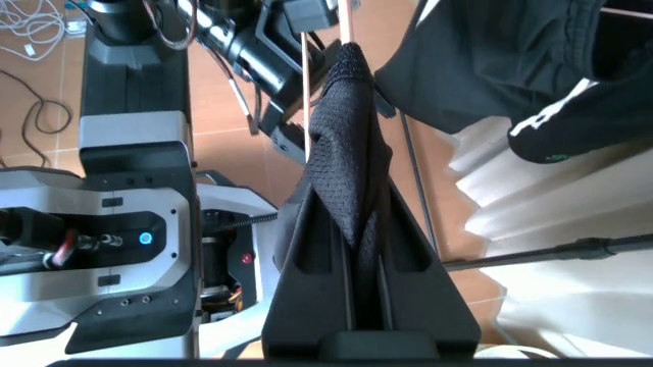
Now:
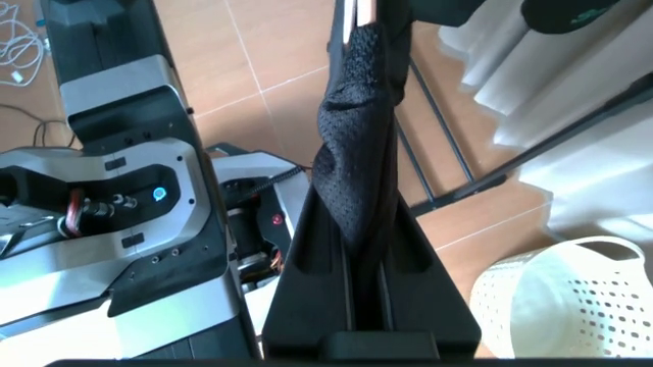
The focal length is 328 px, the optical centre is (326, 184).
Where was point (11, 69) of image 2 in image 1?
[26, 41]
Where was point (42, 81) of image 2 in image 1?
[53, 60]
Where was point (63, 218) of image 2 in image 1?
[52, 254]
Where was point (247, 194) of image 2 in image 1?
[225, 226]
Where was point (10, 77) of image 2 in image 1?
[22, 49]
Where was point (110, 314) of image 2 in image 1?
[68, 351]
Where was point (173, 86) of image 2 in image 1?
[185, 141]
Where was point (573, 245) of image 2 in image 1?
[516, 349]
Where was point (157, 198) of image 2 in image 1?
[143, 242]
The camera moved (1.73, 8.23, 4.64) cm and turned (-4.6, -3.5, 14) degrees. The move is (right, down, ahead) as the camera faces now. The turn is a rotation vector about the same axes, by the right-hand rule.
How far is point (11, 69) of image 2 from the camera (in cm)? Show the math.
Match in image 1: (26, 41)
Lens distortion: too large to triangulate
Estimated depth: about 131.5 cm
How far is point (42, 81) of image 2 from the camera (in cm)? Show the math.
Match in image 1: (53, 60)
Lens distortion: too large to triangulate
Estimated depth: about 130.6 cm
